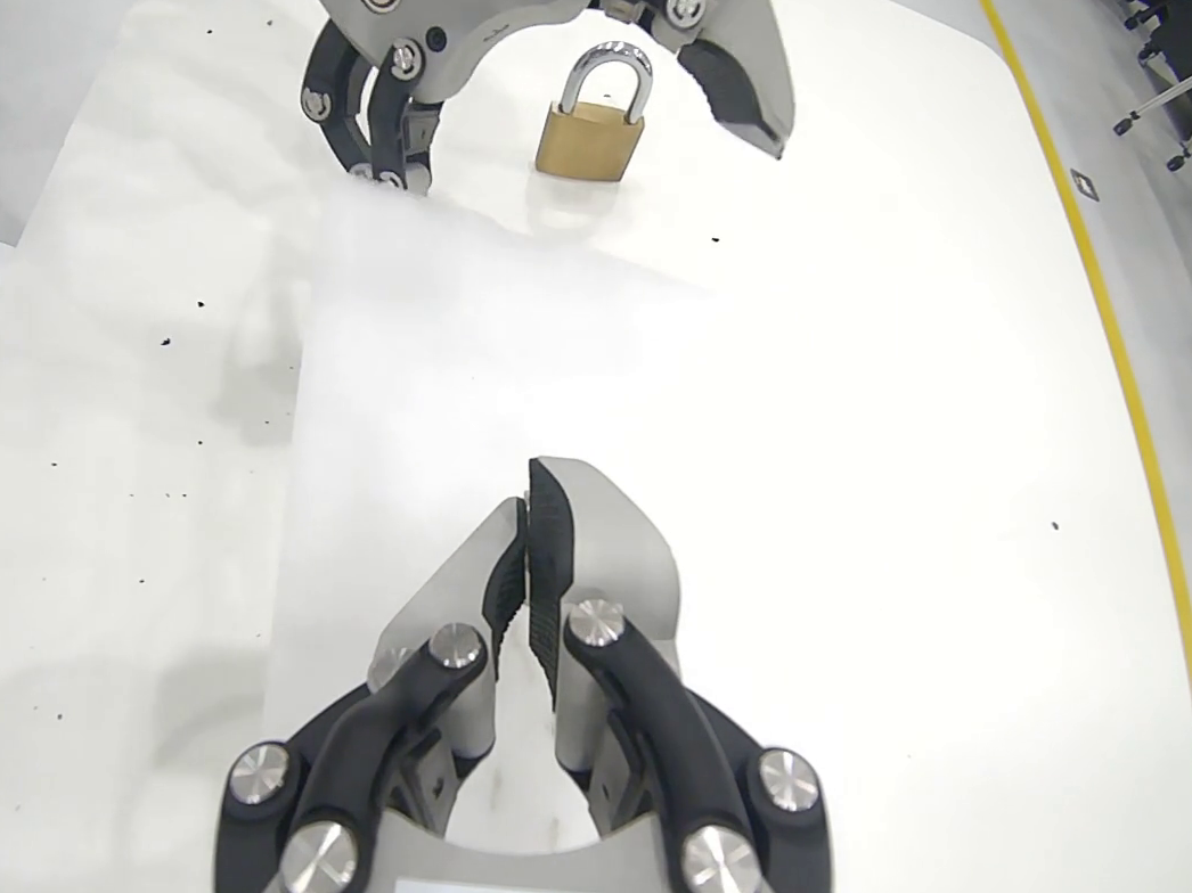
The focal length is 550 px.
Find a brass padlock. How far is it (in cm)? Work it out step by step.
Pixel: (585, 139)
Edges: (580, 179), (617, 41)
Size in pixels = √((617 − 580)² + (179 − 41)²) = 143 px
Real size ≈ 6.0 cm
Distance from the camera = focal length × real size ÷ size in pixels = 550 × 6.0 ÷ 143 = 23.1 cm
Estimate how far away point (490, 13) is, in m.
0.135
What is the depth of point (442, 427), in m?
0.211
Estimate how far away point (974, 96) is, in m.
0.380
